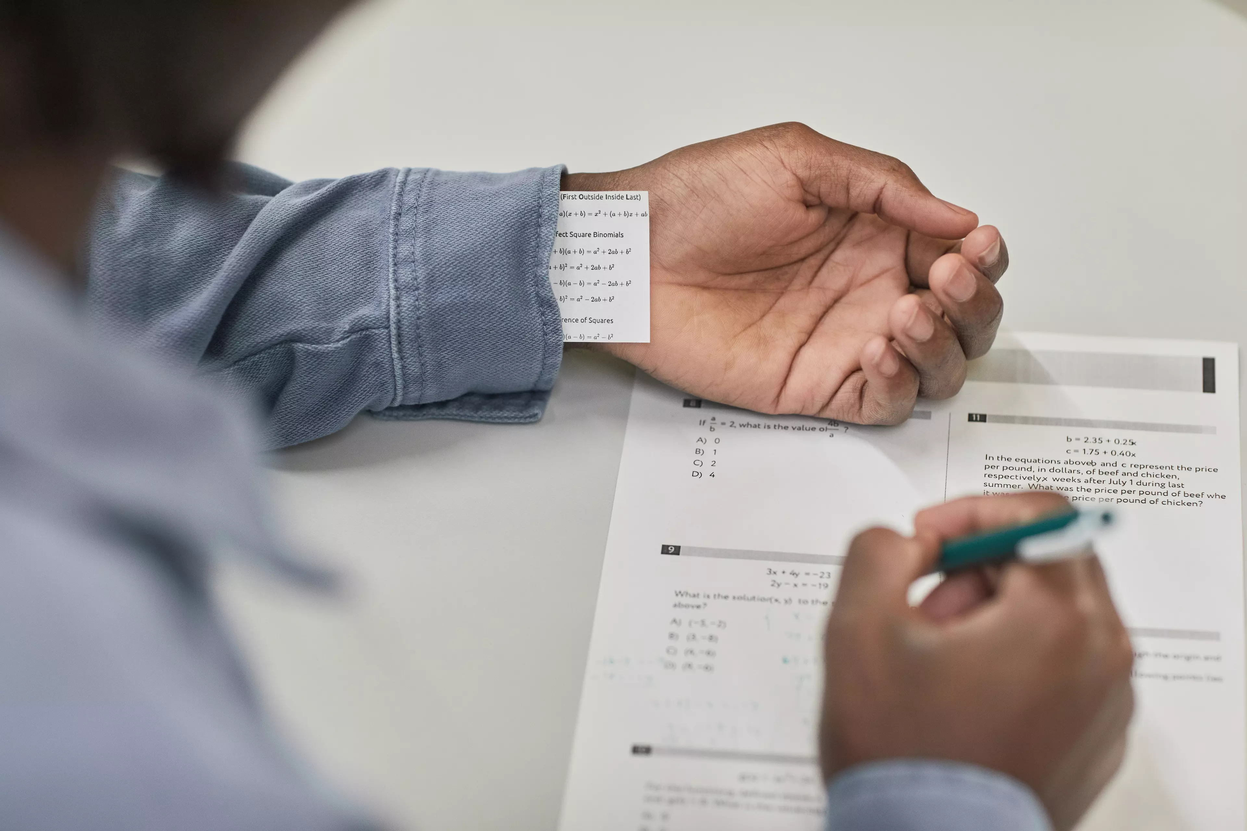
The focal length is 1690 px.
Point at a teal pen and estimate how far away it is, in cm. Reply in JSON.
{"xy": [1029, 541], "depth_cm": 52.6}
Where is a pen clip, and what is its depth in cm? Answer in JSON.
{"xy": [1066, 538], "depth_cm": 51.9}
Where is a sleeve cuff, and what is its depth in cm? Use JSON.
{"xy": [473, 295], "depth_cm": 68.2}
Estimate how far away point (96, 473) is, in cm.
43.6
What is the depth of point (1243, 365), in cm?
67.9
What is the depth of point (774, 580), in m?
0.629
